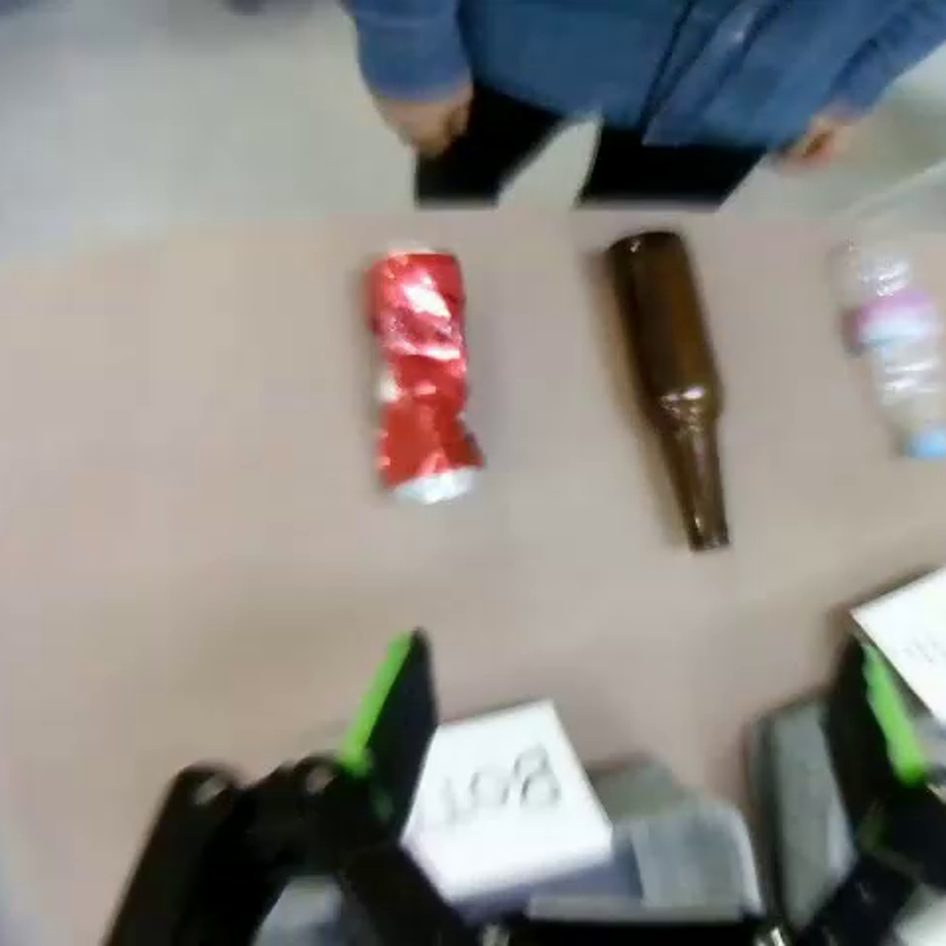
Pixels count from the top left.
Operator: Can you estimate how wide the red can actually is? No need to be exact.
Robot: It measures about 5 cm.
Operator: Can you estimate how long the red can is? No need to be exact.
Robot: I'd put the red can at 13 cm.
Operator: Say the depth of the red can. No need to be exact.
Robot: Its depth is about 36 cm.
